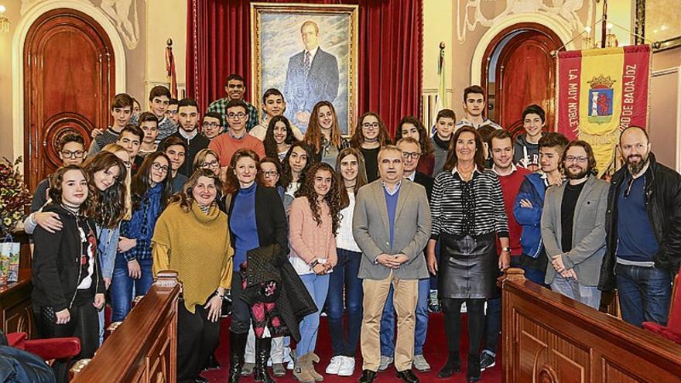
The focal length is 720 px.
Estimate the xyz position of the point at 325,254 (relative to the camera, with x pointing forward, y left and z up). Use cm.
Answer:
(462, 10, -41)

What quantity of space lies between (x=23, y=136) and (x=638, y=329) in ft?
23.4

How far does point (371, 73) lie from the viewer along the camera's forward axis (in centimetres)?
905

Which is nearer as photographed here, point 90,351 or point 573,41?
point 90,351

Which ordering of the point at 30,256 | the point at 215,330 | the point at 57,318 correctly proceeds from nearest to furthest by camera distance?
1. the point at 57,318
2. the point at 215,330
3. the point at 30,256

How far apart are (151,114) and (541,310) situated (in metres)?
3.29

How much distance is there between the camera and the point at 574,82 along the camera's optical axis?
7152mm

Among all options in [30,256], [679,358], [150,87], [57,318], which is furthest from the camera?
[150,87]

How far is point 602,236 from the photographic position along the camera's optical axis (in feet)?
14.0

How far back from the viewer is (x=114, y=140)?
17.5 feet

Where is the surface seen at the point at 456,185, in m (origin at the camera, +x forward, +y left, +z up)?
(4.69, -0.76, 0.04)

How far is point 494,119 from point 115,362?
732 cm

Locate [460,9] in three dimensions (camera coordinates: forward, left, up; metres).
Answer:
(8.87, -1.48, 2.23)

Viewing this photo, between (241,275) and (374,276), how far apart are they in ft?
2.72

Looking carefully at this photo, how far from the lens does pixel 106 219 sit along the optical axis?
407 centimetres

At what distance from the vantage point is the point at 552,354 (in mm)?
3195

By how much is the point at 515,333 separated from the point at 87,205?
237 centimetres

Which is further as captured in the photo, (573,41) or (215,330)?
(573,41)

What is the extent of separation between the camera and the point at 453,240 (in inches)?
184

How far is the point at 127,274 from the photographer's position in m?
4.54

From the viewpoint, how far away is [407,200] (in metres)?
4.59

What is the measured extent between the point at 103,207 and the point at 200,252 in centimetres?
61
